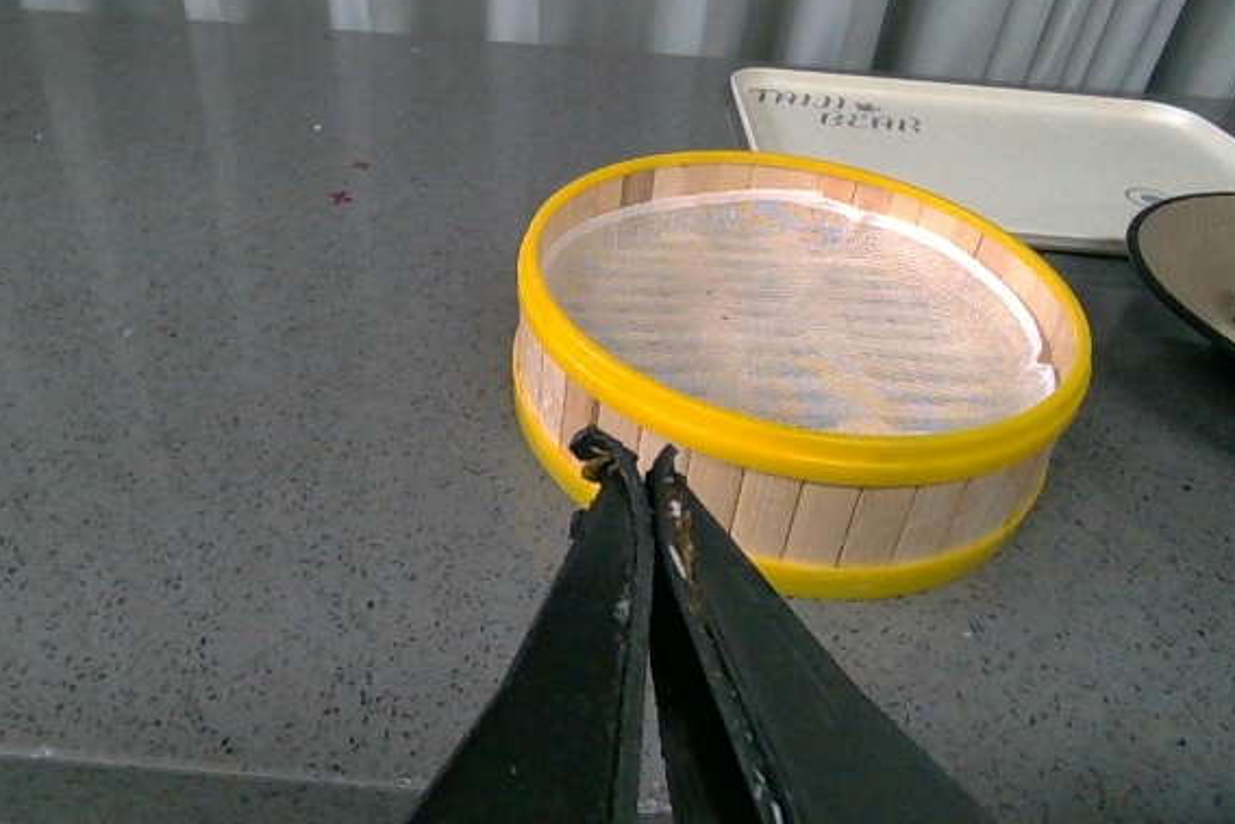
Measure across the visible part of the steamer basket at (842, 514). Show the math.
Actual size ≈ 20.4 cm
Opposite edges: (521, 247), (1044, 474)
Size in pixels = √((1044 - 521)² + (474 - 247)²) = 570 px
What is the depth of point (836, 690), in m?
0.066
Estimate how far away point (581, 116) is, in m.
0.654
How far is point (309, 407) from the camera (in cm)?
35.5
